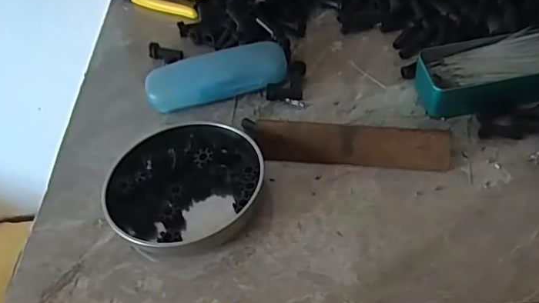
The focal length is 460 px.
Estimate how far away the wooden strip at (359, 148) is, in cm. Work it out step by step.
Edges: (251, 138), (451, 150)
Real span ≈ 18.6 cm
Apparent span = √((451 - 251)² + (150 - 138)²) = 200 px
Distance = focal length · real span / apparent span = 460 · 18.6 / 200 = 42.8 cm
